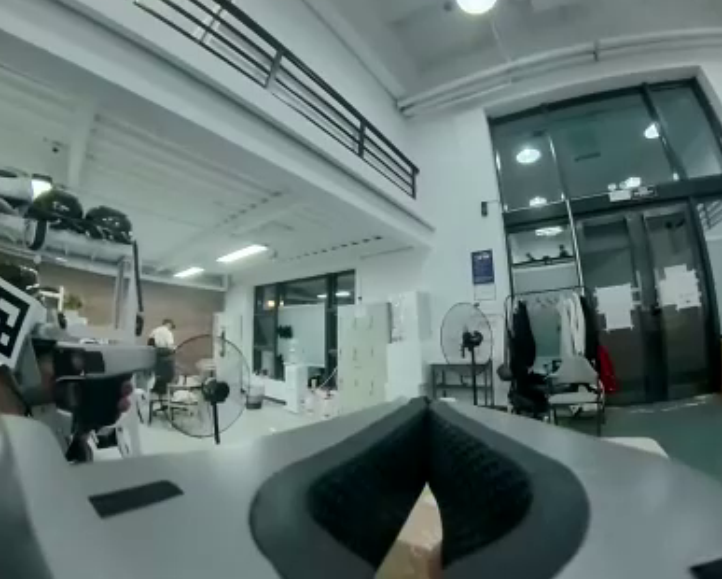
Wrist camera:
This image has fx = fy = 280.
1. What's the distance from my viewpoint to pixel (381, 4), in metres? Format: JSON
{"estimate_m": 3.16}
2. Nearer to camera: pixel (379, 86), or pixel (616, 421)? Format: JSON
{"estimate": "pixel (616, 421)"}
3. How much farther away does pixel (538, 120) sit than pixel (652, 211), in metres? Format: JSON
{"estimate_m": 1.08}
